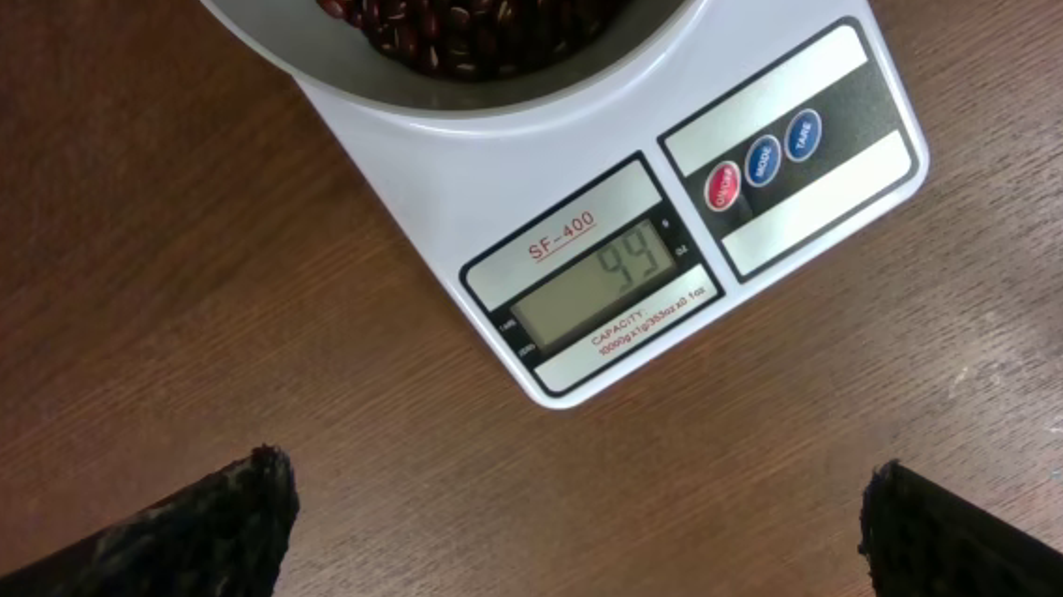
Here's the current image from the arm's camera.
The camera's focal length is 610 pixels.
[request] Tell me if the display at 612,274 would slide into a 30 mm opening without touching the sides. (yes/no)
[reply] yes
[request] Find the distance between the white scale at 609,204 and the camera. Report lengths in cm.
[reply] About 18.8 cm from the camera.
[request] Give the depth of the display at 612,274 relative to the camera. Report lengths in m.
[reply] Maybe 0.195 m.
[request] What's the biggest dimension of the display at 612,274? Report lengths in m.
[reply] It comes to about 0.052 m.
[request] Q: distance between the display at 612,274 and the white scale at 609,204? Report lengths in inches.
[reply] The distance is about 0.9 in.
